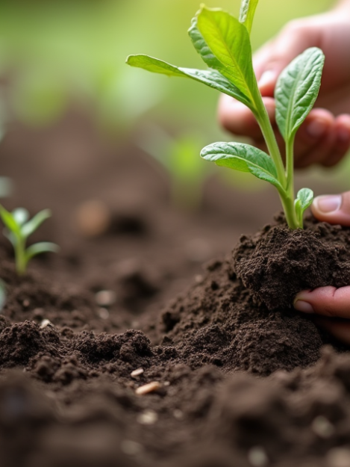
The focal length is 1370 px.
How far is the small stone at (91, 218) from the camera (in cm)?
91.6
